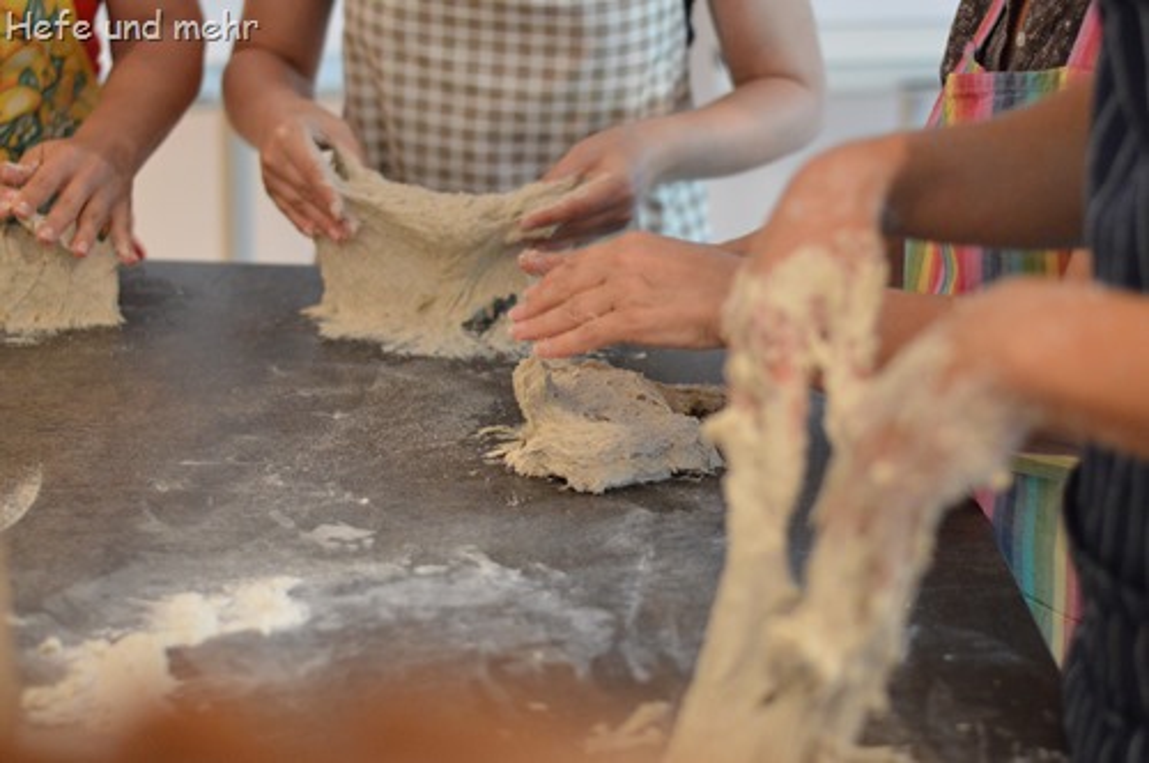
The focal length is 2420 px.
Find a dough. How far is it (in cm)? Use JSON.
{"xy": [426, 265], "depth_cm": 212.2}
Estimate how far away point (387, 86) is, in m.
2.297
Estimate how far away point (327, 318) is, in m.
2.140
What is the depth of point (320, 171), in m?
2.091
